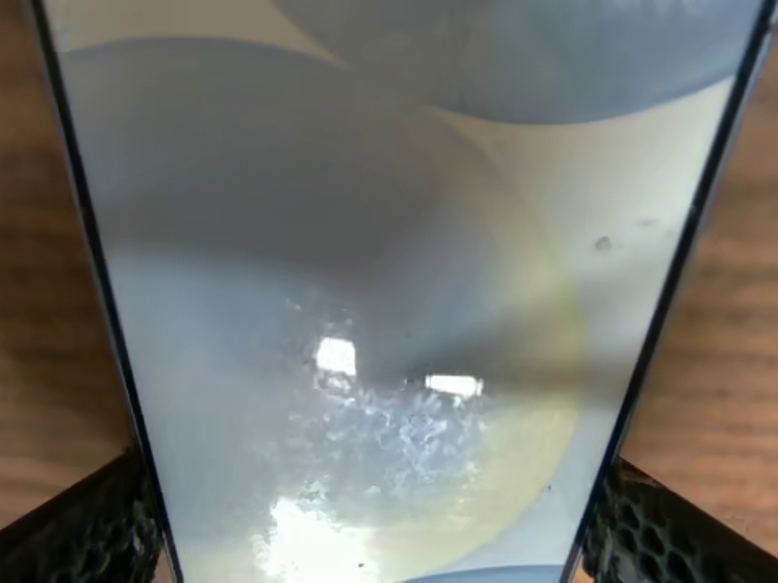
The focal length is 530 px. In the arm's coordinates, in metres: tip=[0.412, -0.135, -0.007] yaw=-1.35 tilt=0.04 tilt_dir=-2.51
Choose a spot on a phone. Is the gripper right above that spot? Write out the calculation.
Phone: pixel (393, 178)
Spot straight below the gripper: (377, 478)
Offset right in the image ≈ 0.002 m
Offset up in the image ≈ 0.056 m
Image right, in the arm's axes = (cos(yaw), sin(yaw)) = (cos(-1.35), sin(-1.35)) = (0.219, -0.976)
Image up, in the arm's axes = (-sin(yaw), cos(yaw)) = (0.976, 0.219)
Move = offset right · image right + offset up · image up = 0.002 · (0.219, -0.976) + 0.056 · (0.976, 0.219) = (0.055, 0.010) m
New position = tip + move = (0.412, -0.135) + (0.055, 0.010) = (0.467, -0.125) m
Distance to move = √(0.055² + 0.010²) = 0.056 m
Lined up (within 0.02 m)? 0.056 ≥ 0.02, so no
